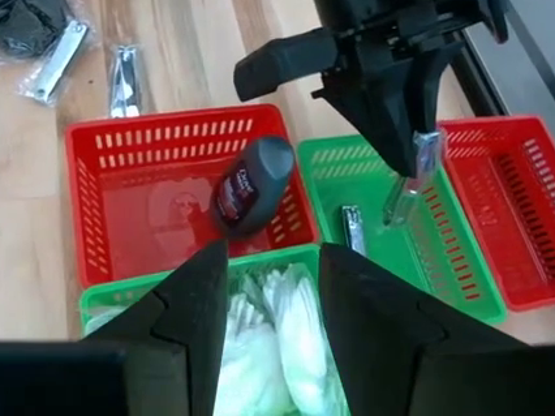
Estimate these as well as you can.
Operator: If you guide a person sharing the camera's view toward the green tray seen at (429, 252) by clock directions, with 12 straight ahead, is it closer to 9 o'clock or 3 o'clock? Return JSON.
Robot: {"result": "3 o'clock"}
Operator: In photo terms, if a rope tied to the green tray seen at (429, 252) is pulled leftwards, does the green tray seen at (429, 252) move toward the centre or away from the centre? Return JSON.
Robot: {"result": "toward the centre"}
